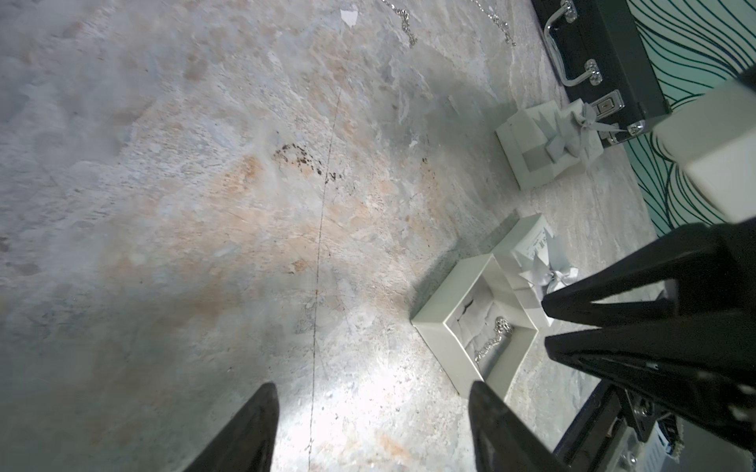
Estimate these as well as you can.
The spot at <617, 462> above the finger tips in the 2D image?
No.

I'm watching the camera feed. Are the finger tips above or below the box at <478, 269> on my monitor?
In the shot, the finger tips are below the box at <478, 269>.

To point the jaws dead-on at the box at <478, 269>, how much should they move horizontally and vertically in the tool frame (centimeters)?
The gripper should go 8.1 centimeters to the right and 2.2 centimeters down.

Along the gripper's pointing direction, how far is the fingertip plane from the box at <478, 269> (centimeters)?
The box at <478, 269> is 10.9 centimeters ahead.

